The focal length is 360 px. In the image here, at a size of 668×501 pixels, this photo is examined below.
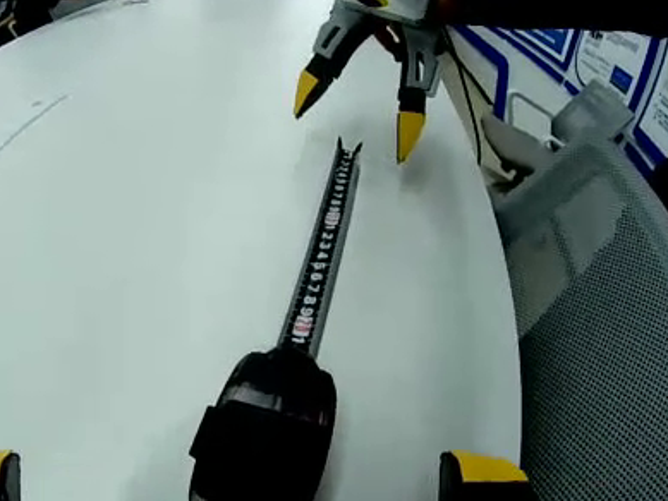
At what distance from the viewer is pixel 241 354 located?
0.680 ft

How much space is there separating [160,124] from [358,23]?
0.788ft

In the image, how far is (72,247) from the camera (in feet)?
0.743

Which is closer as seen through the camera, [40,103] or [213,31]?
[40,103]

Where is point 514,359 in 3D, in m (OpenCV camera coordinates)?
(0.149, 0.079, 0.257)

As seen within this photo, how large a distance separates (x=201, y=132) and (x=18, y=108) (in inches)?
13.02

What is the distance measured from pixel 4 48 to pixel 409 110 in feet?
3.757

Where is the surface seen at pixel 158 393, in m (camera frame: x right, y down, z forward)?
(-0.097, 0.082, 0.177)

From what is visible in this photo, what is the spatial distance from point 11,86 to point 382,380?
746 millimetres

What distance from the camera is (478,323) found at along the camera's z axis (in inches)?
10.64

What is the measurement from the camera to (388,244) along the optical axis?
301 millimetres

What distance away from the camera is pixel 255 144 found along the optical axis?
0.359m

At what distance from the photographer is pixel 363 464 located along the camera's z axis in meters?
0.182

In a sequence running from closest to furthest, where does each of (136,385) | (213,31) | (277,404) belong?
(277,404)
(136,385)
(213,31)

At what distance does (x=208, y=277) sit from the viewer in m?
0.239

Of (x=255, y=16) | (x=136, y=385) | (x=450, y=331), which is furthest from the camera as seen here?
(x=255, y=16)

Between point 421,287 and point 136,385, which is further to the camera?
point 421,287

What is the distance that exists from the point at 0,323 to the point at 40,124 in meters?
0.312

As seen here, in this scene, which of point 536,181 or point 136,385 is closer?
point 136,385

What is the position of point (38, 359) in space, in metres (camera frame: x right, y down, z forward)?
(-0.182, 0.066, 0.164)

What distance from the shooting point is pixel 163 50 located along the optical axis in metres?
0.547

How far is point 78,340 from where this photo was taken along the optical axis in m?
0.182

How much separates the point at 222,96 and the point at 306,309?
1.094 ft
